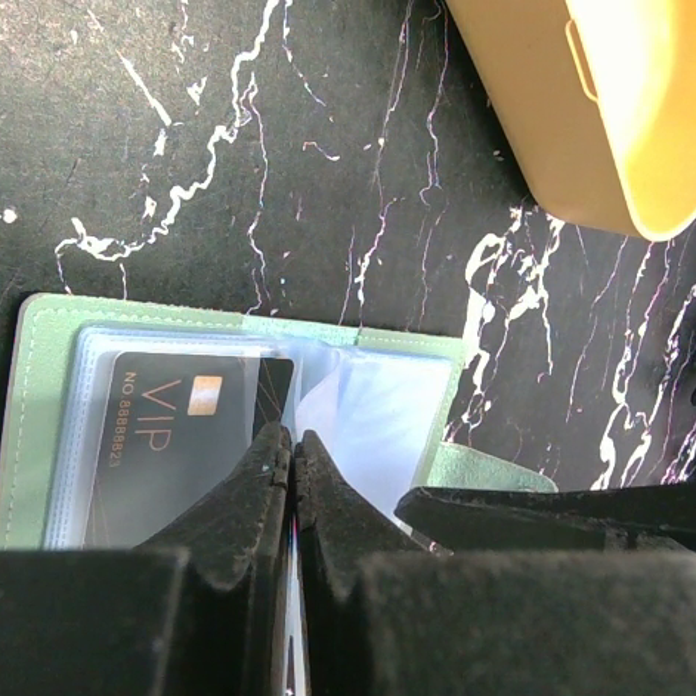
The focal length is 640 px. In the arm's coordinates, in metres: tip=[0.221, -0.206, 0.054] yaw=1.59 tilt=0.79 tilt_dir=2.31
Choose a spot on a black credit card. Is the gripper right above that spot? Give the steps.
Black credit card: pixel (179, 427)
Where the gripper would land: (209, 383)
Gap right in the picture ≈ -0.010 m
Gap up in the picture ≈ -0.011 m
Picture right, in the arm's axes = (cos(yaw), sin(yaw)) = (cos(1.59), sin(1.59)) = (-0.019, 1.000)
Picture up, in the arm's axes = (-sin(yaw), cos(yaw)) = (-1.000, -0.019)
Move = gap right * picture right + gap up * picture up = -0.010 * (-0.019, 1.000) + (-0.011) * (-1.000, -0.019) = (0.011, -0.010) m
New position = tip + move = (0.221, -0.206) + (0.011, -0.010) = (0.232, -0.216) m
Length of the move = sqrt(0.011^2 + (-0.010)^2) = 0.015 m
Lined up (within 0.02 m)? 0.015 < 0.02, so yes
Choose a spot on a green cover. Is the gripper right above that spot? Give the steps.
Green cover: pixel (56, 314)
Where the gripper would land: (209, 383)
Gap right in the picture ≈ -0.037 m
Gap up in the picture ≈ 0.027 m
Picture right, in the arm's axes = (cos(yaw), sin(yaw)) = (cos(1.59), sin(1.59)) = (-0.019, 1.000)
Picture up, in the arm's axes = (-sin(yaw), cos(yaw)) = (-1.000, -0.019)
Move = gap right * picture right + gap up * picture up = -0.037 * (-0.019, 1.000) + 0.027 * (-1.000, -0.019) = (-0.026, -0.038) m
New position = tip + move = (0.221, -0.206) + (-0.026, -0.038) = (0.195, -0.244) m
Length of the move = sqrt((-0.026)^2 + (-0.038)^2) = 0.046 m
Lined up (within 0.02 m)? 0.046 >= 0.02, so no
